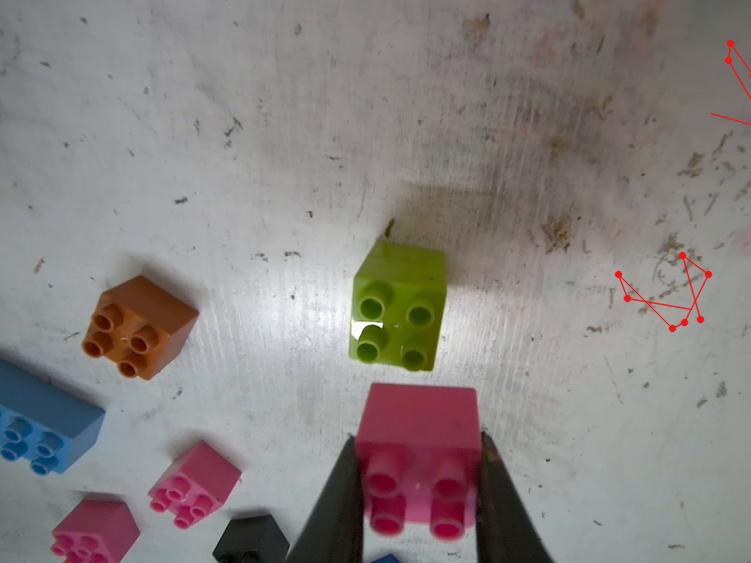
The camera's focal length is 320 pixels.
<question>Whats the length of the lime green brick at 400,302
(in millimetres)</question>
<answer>47 millimeters.</answer>
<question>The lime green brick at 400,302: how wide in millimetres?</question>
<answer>Somewhere near 32 millimeters.</answer>
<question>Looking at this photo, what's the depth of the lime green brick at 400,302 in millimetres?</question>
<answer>113 millimeters, roughly.</answer>
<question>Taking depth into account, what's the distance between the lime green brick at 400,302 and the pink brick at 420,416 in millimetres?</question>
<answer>Somewhere around 36 millimeters.</answer>
